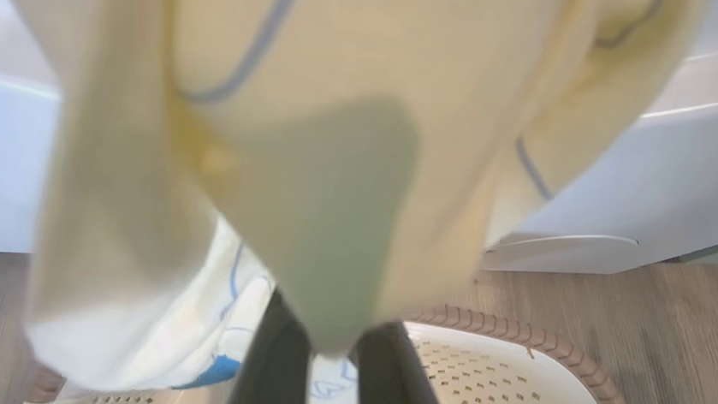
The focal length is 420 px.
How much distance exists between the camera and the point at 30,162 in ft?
0.540

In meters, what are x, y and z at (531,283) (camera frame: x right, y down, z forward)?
(0.167, 0.080, 0.422)

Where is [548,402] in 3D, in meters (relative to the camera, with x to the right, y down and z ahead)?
(0.093, 0.099, 0.215)

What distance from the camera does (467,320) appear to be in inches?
8.93

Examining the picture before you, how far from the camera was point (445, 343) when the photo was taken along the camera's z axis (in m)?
0.242

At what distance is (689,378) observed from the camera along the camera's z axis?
0.438 m

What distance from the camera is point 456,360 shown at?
0.253 meters

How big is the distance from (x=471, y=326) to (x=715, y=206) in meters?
0.156

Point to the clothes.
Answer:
(336, 97)

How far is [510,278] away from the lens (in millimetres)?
423

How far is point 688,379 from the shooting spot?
43.7 cm

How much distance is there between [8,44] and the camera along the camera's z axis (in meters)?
0.114
